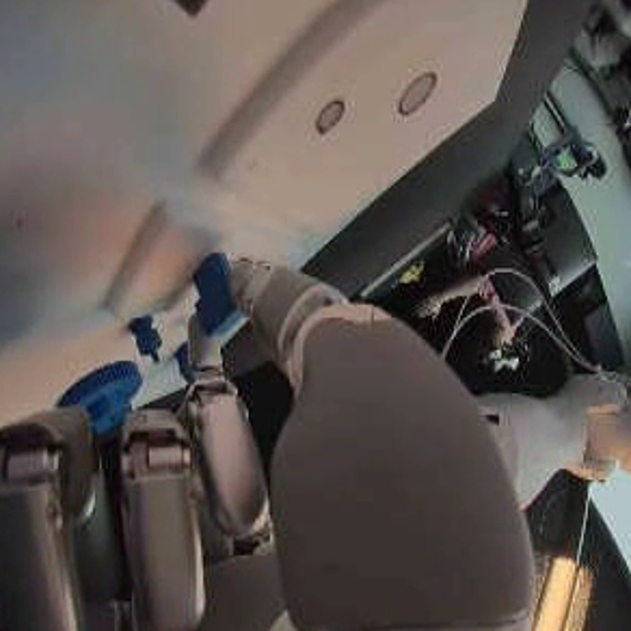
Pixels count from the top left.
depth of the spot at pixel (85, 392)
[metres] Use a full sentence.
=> In camera coordinates, the spot at pixel (85, 392) has a depth of 0.132 metres.
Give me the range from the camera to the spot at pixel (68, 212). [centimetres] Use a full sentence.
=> The range from the camera to the spot at pixel (68, 212) is 5.8 centimetres.
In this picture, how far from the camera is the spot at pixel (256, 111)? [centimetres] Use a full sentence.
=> The depth of the spot at pixel (256, 111) is 8.0 centimetres.
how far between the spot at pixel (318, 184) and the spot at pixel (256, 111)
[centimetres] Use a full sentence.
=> The spot at pixel (318, 184) and the spot at pixel (256, 111) are 6.4 centimetres apart.
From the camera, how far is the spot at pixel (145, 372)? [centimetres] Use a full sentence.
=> In this image, the depth of the spot at pixel (145, 372) is roughly 19.9 centimetres.
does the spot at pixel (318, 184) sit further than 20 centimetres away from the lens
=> no
